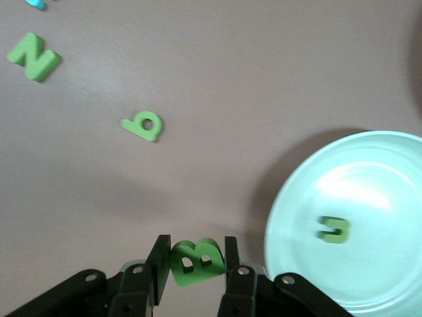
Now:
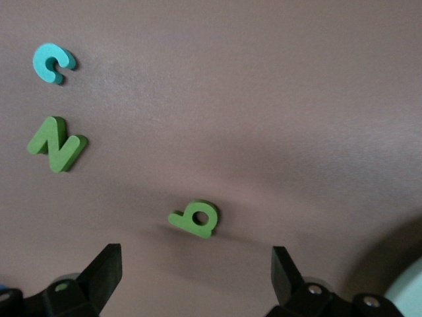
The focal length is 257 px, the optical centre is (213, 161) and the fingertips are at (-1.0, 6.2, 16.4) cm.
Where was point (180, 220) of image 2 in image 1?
[130, 124]
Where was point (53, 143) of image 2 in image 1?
[30, 55]
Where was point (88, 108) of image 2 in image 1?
[63, 32]
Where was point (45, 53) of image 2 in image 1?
out of view
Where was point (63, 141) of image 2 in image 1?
[40, 55]
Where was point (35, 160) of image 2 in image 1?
[13, 69]
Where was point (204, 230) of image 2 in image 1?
[149, 134]
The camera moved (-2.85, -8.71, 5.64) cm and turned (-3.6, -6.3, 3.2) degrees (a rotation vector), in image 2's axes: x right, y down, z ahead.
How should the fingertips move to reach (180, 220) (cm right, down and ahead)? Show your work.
Match in image 1: (130, 124)
Lens distortion: small
Without the rotation = (130, 124) rotated by (3.6, 6.3, -3.2) degrees = (157, 113)
Shift in y = 113 − 220 = -107 px
Pixels from centre = 113 − 161 = -48 px
Depth = (focal length × move down − pixels from centre × move ahead) ÷ shift = (257 × (-8.71) − (-48) × 5.64) ÷ (-107) = (-2238.47 − (-270.72)) ÷ (-107) = -1967.75 ÷ (-107) = 18.4 cm
Right of the camera = (x − centre x) × depth ÷ focal length = (180 − 213) × 18.4 ÷ 257 = -2.4 cm
Down from the camera = (y − centre y) × depth ÷ focal length = (220 − 161) × 18.4 ÷ 257 = 4.2 cm
From the fingertips = (right, down, depth) − fingertips = (-2.4, 4.2, 18.4) − (-1.0, 6.2, 16.4) = (-1.4, -2.0, 2.0) cm
Would the fingertips close on that exact spot? no
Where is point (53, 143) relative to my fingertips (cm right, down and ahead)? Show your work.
Match in image 1: (30, 55)
Lens distortion: small
Without the rotation = (30, 55) rotated by (3.6, 6.3, -3.2) degrees = (60, 53)
Shift in y = 53 − 143 = -90 px
Pixels from centre = 53 − 161 = -108 px
Depth = (focal length × move down − pixels from centre × move ahead) ÷ shift = (257 × (-8.71) − (-108) × 5.64) ÷ (-90) = (-2238.47 − (-609.12)) ÷ (-90) = -1629.35 ÷ (-90) = 18.1 cm
Right of the camera = (x − centre x) × depth ÷ focal length = (53 − 213) × 18.1 ÷ 257 = -11.3 cm
Down from the camera = (y − centre y) × depth ÷ focal length = (143 − 161) × 18.1 ÷ 257 = -1.3 cm
From the fingertips = (right, down, depth) − fingertips = (-11.3, -1.3, 18.1) − (-1.0, 6.2, 16.4) = (-10.3, -7.5, 1.7) cm
Would the fingertips close on that exact spot? no
